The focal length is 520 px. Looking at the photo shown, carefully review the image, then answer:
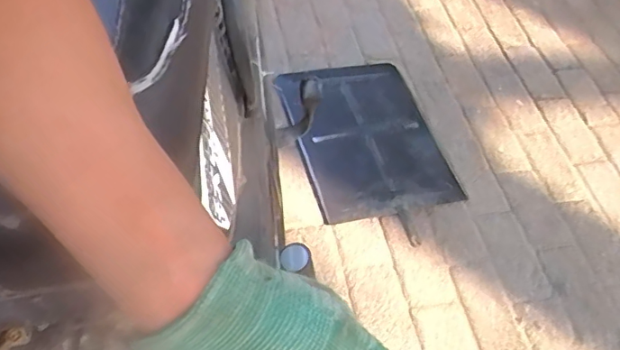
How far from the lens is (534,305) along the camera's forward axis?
37.34 inches

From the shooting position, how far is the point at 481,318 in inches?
37.01

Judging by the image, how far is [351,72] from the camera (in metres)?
1.33

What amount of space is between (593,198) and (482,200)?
22.3 cm

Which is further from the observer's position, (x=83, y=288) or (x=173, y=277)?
(x=83, y=288)

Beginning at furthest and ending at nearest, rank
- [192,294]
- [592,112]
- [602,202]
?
1. [592,112]
2. [602,202]
3. [192,294]

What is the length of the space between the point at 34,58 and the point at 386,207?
34.61 inches

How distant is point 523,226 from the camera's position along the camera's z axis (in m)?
1.07

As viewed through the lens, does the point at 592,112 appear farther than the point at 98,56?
Yes

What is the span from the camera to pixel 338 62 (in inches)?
52.62

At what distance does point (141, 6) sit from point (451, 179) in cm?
89.1

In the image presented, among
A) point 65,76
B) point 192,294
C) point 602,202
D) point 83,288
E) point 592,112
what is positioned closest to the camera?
point 192,294

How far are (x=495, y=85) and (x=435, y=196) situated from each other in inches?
15.32

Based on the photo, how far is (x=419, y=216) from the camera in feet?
3.52

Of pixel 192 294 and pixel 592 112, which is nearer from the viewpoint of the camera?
pixel 192 294

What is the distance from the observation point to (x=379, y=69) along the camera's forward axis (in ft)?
4.37

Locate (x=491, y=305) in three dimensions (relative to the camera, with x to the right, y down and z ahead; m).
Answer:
(0.330, 0.236, 0.952)

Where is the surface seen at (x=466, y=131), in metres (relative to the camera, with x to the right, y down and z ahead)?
(0.365, -0.102, 1.224)

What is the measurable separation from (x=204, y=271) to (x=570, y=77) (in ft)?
4.36

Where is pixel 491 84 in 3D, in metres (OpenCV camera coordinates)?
(0.454, -0.227, 1.311)

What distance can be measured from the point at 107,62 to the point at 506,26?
4.553 feet

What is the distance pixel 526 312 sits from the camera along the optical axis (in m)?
0.94

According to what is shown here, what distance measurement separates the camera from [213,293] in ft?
0.73
